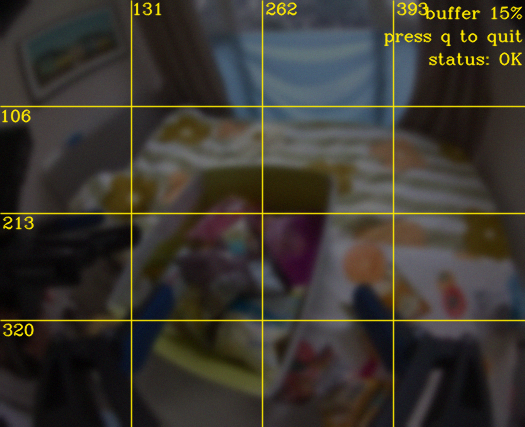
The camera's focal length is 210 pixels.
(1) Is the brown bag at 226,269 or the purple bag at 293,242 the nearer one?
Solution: The brown bag
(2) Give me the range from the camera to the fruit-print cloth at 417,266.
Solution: Around 27.6 centimeters
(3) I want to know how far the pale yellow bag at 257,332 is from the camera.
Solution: Around 19.6 centimeters
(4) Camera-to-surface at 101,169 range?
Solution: Around 85.5 centimeters
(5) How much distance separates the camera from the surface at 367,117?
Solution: Around 112.9 centimeters
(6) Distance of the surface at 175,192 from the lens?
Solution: Around 82.9 centimeters
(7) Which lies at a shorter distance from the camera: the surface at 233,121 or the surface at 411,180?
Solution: The surface at 411,180
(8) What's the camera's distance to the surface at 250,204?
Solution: Around 33.9 centimeters
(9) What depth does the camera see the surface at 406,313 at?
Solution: Around 19.3 centimeters
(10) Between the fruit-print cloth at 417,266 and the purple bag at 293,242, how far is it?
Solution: Around 22.4 centimeters
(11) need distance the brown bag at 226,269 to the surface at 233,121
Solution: Around 118.6 centimeters
